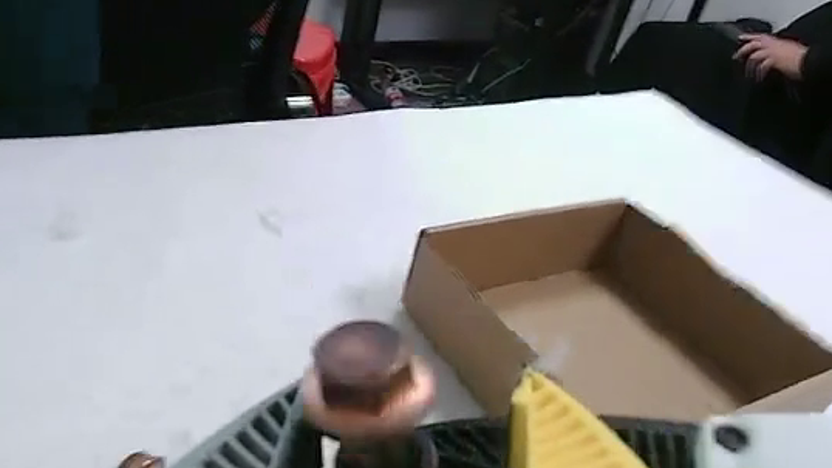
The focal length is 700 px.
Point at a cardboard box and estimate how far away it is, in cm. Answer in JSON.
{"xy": [589, 288], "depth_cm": 47.1}
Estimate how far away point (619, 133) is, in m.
0.718
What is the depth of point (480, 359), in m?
0.336
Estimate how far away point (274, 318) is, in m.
0.382
